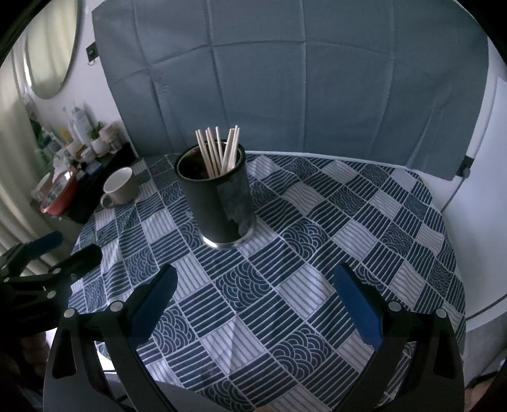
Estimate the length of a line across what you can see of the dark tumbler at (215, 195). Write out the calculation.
Actual size ≈ 9.8 cm
Opposite edges: (186, 200), (249, 191)
Apparent size = √((249 − 186)² + (200 − 191)²) = 64 px
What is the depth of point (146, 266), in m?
0.341
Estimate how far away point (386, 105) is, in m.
0.342
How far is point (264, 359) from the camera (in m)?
0.227
